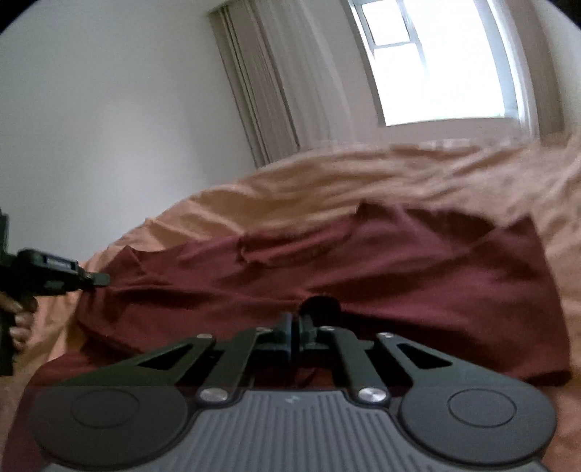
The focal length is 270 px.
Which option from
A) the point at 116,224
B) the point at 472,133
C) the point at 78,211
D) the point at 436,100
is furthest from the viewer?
the point at 436,100

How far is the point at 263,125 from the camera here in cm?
255.6

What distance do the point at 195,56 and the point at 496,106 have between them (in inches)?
123.17

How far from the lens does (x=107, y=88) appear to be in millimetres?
1296

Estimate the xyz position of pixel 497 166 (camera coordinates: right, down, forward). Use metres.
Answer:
(0.359, -0.149, 0.352)

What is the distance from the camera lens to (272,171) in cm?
55.2

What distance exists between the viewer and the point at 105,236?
143.5 centimetres

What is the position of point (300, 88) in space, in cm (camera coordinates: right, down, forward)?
(8.4, -157.5, 225.6)

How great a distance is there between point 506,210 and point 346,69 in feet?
8.187

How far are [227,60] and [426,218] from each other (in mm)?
2981

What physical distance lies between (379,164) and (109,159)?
68.24 inches

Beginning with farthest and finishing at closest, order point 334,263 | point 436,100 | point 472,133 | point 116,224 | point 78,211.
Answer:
point 436,100 > point 472,133 > point 116,224 > point 78,211 > point 334,263

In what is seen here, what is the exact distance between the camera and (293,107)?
7.776 ft

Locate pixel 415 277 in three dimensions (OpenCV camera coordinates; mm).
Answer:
(97, 20, 196)

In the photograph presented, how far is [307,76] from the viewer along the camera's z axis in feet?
7.127

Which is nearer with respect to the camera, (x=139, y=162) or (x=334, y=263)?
(x=334, y=263)

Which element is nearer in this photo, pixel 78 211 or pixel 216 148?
pixel 78 211

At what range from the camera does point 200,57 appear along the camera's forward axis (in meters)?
2.021

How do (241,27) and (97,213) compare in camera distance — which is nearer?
(97,213)

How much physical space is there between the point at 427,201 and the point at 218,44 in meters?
3.049

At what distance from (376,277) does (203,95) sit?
258.0 centimetres

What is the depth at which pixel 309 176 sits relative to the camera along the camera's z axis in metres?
0.480

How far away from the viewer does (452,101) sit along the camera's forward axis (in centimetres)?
216.0
